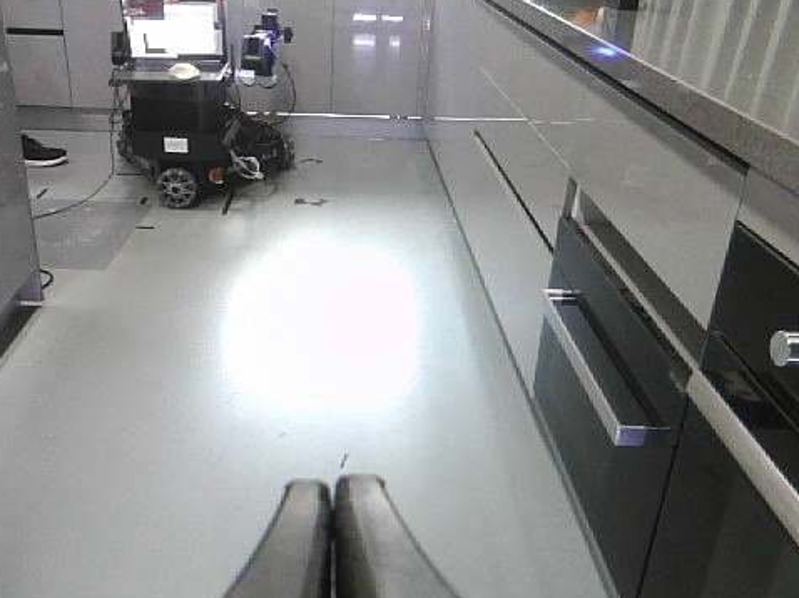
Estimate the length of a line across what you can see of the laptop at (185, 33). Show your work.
Real size ≈ 34.2 cm
Opposite edges: (127, 33), (224, 33)
Size in pixels = 224 - 127 = 97 px
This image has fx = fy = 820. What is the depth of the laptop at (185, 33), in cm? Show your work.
Distance from the camera = focal length × real size / size in pixels = 820 × 34.2 / 97 = 289.1 cm
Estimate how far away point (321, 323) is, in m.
2.19
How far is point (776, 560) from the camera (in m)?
0.77
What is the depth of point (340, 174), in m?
3.39
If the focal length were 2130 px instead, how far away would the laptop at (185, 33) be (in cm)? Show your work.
Distance from the camera = focal length × real size / size in pixels = 2130 × 34.2 / 97 = 751.0 cm
